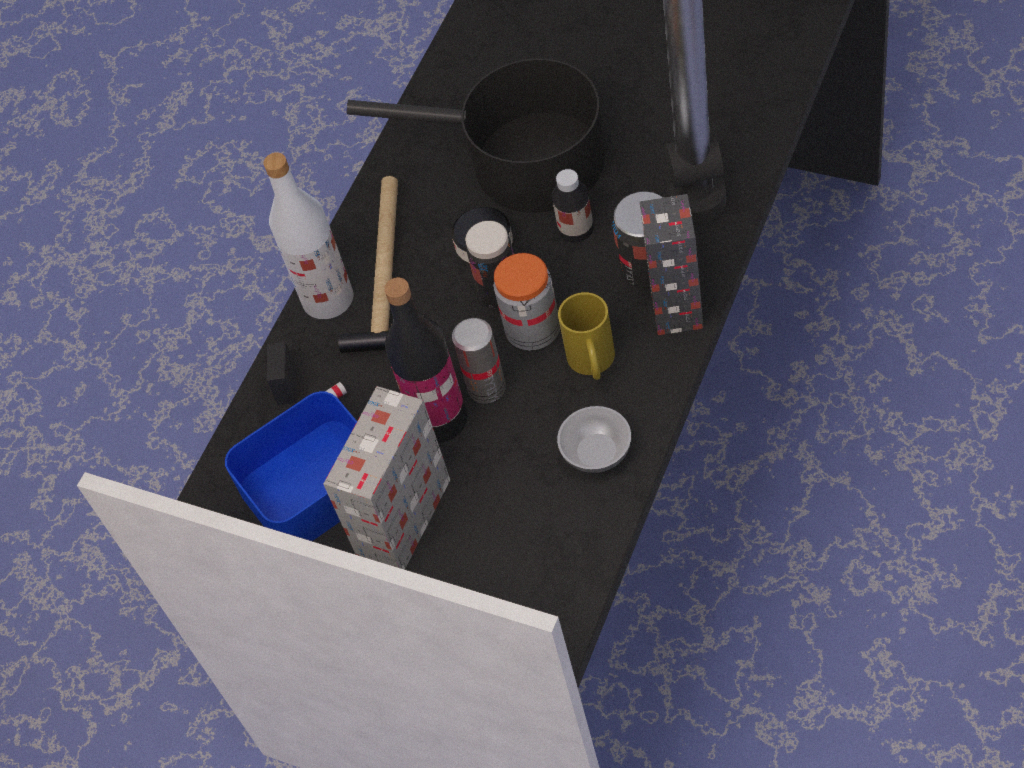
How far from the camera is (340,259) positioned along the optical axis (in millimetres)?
2447

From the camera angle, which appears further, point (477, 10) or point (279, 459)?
point (477, 10)

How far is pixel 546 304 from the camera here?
2345mm

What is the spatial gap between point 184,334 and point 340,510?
131.7cm

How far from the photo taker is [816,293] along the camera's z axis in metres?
3.222

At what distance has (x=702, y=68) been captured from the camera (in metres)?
2.252

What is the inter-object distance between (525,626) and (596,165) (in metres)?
0.836

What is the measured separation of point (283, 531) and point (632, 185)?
2.417ft

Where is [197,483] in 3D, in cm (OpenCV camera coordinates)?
(-42.7, 13.5, 237.5)

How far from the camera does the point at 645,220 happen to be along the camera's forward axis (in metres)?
2.255

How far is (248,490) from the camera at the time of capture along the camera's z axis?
2.353m

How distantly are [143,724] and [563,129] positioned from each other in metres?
1.220

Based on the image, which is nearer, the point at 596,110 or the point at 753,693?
the point at 596,110

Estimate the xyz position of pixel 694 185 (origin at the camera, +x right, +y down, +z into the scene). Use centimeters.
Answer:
(25.6, -27.8, 244.9)

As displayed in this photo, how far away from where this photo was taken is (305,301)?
2475 millimetres

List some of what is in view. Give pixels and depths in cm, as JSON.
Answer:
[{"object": "jar", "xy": [487, 256], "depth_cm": 236.3}]

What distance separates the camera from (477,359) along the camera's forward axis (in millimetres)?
2287

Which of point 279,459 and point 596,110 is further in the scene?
point 596,110
